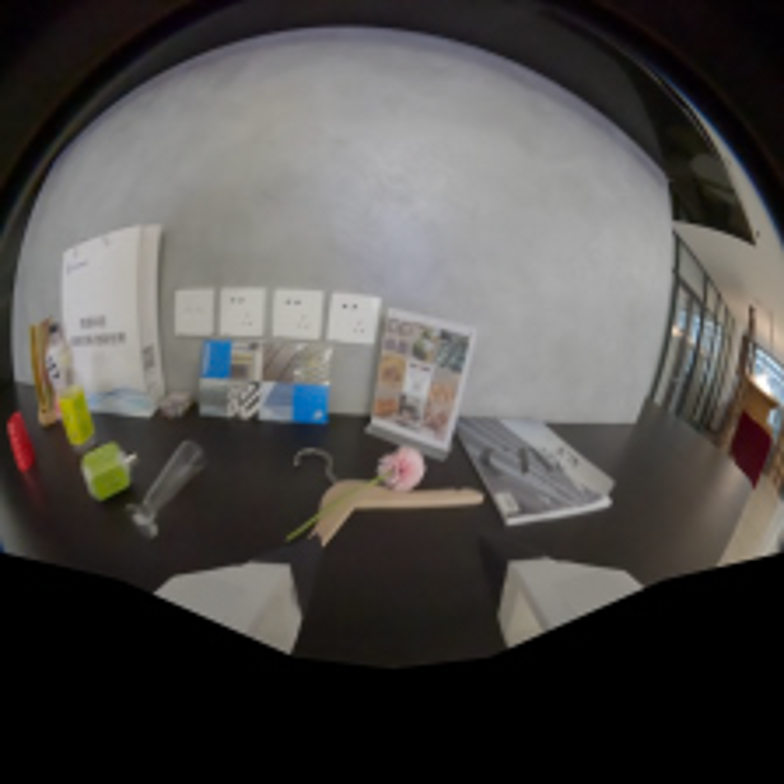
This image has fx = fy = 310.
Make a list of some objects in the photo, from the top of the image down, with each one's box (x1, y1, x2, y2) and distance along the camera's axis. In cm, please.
- white wall socket: [220, 287, 266, 336]; 47.6 cm
- white wall socket: [273, 290, 326, 340]; 49.6 cm
- white wall socket: [175, 290, 214, 336]; 45.5 cm
- white wall socket: [329, 294, 382, 343]; 51.9 cm
- gray magazine: [458, 416, 612, 525]; 46.3 cm
- clear glass: [126, 441, 206, 539]; 33.0 cm
- pink flower: [378, 448, 427, 490]; 39.3 cm
- wooden clothes hanger: [294, 448, 483, 546]; 36.5 cm

